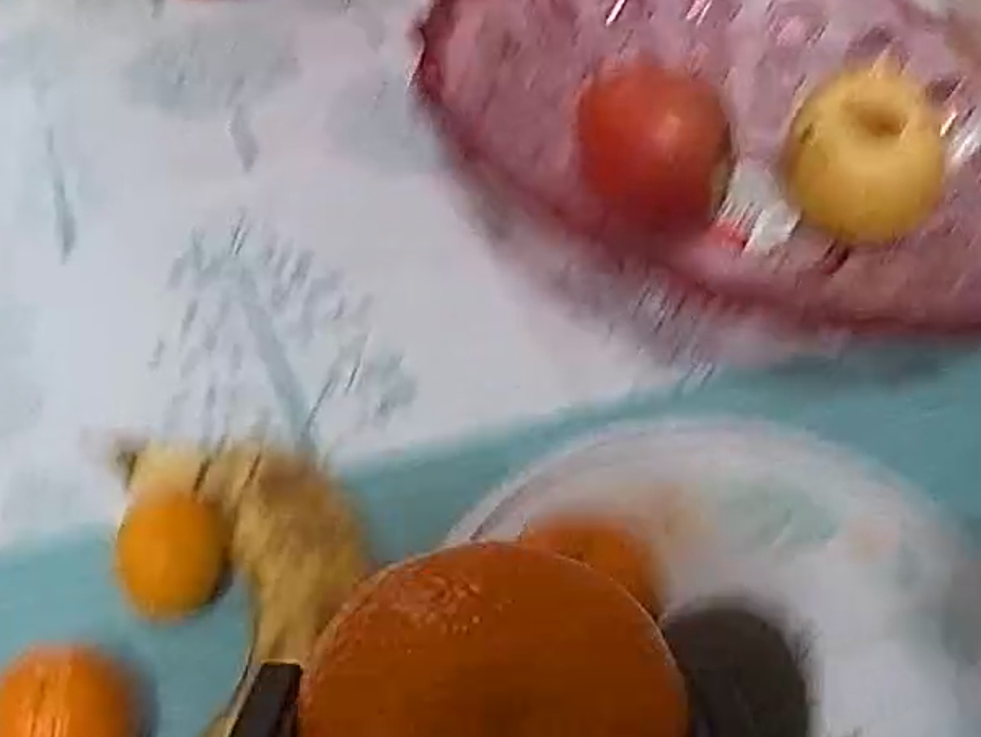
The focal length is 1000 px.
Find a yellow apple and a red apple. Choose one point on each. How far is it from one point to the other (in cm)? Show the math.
Yellow apple: pixel (867, 141), depth: about 35.5 cm
Red apple: pixel (649, 132), depth: about 34.4 cm
Gap in the image plane: about 8.9 cm
Depth gap = 35.5 - 34.4 = 1.1 cm
Straight-line distance = sqrt(gap in the image plane^2 + depth gap^2) = sqrt(8.9^2 + 1.1^2) = 9.0 cm
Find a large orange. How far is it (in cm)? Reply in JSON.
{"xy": [496, 714], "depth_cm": 9.5}
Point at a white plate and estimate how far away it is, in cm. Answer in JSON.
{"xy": [931, 706], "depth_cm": 27.4}
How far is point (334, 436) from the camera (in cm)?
32.0
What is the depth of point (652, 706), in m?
0.099
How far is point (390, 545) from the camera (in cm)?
29.8
